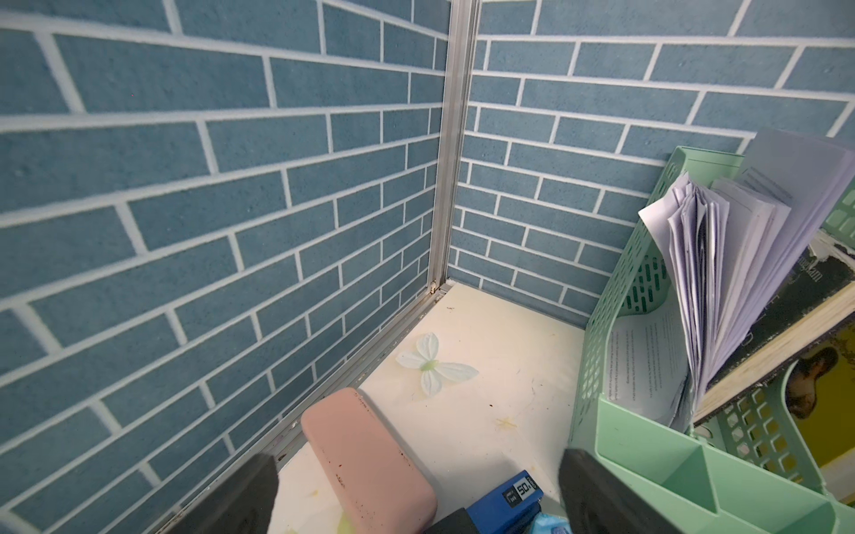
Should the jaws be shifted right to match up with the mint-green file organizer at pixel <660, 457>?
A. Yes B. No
A. Yes
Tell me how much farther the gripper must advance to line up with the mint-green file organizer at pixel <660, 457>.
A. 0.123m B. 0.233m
A. 0.123m
